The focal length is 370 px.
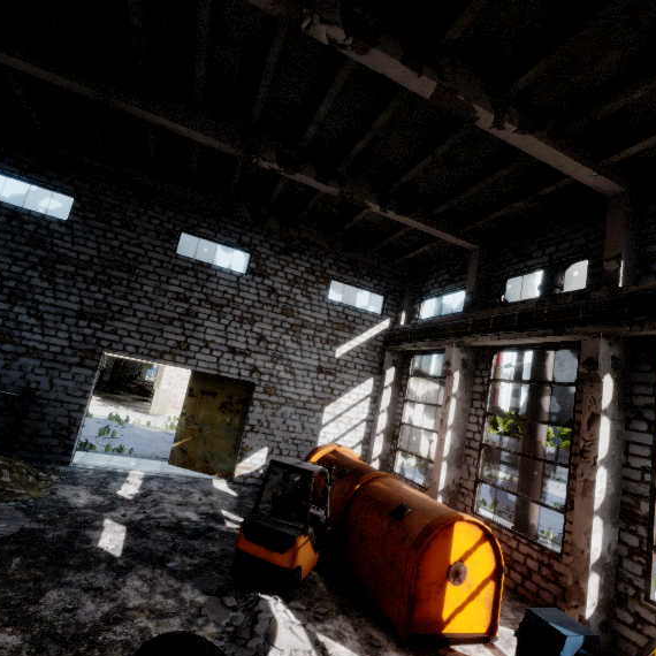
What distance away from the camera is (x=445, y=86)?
720 cm

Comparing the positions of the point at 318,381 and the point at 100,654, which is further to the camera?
the point at 318,381

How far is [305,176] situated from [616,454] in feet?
34.0

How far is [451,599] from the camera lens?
7.02 m

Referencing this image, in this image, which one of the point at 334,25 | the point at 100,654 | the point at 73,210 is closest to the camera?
the point at 100,654

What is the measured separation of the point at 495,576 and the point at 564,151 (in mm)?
9092

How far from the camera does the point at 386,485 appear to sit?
30.2 feet

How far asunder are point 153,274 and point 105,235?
81.8 inches

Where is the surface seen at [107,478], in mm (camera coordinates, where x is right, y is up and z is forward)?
(-7139, -4867, 11628)

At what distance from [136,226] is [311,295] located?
7.16 meters

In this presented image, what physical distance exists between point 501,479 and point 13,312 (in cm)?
3770

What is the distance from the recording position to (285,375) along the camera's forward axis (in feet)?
49.2

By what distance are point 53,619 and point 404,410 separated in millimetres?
12953

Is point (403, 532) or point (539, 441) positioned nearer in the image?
point (403, 532)

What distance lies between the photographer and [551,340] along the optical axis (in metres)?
9.64

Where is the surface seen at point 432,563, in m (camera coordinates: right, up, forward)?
(1.94, -4.42, 6.92)

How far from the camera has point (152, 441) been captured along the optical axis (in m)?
19.9

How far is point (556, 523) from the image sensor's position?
69.0 feet

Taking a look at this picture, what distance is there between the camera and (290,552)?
6.95 m

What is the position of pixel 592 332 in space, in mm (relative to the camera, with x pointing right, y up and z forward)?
(5884, -100, 8423)

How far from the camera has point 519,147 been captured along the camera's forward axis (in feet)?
27.4

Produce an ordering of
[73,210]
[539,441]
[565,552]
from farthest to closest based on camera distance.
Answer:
[73,210] → [539,441] → [565,552]

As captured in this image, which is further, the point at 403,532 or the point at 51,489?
the point at 51,489
